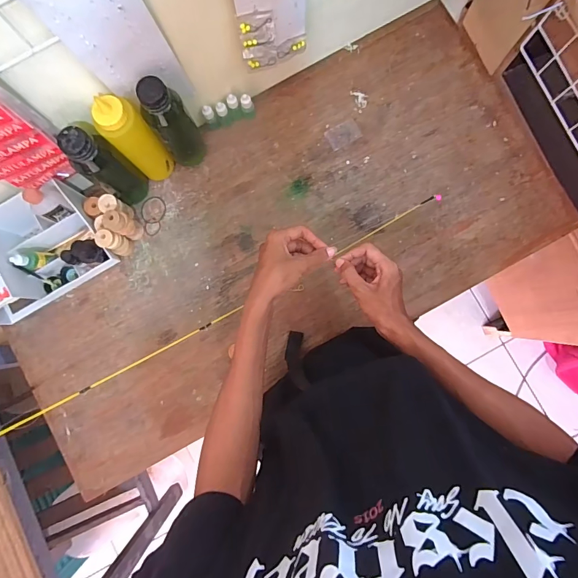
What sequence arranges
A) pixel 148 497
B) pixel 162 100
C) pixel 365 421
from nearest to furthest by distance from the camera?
pixel 365 421
pixel 162 100
pixel 148 497

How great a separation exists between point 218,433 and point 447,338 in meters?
1.183

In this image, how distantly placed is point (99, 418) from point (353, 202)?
0.587 metres

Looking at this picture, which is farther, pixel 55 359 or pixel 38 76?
pixel 55 359

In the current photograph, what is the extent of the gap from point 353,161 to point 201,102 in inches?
11.02

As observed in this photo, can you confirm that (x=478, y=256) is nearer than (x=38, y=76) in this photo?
No

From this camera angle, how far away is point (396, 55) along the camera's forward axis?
694mm

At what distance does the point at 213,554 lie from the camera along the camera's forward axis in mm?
317

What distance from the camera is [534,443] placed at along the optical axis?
0.386m

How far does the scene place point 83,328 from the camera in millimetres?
672

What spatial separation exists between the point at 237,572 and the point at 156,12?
1.906 feet

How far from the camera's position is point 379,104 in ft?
2.249

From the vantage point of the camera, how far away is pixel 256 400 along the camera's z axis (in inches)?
17.51

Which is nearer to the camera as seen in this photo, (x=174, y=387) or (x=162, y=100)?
(x=162, y=100)

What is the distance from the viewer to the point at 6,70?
426mm

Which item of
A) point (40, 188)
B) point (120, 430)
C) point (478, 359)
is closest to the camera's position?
point (40, 188)

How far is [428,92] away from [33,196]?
68.3 cm

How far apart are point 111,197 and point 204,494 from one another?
18.95 inches

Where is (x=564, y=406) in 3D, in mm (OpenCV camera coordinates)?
(949, 405, 1304)

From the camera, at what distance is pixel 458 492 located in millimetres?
261

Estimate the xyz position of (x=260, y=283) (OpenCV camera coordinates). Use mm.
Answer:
(-35, -7, 459)

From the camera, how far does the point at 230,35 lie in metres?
0.542

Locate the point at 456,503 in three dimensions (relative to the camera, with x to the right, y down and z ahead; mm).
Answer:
(112, 143, 253)
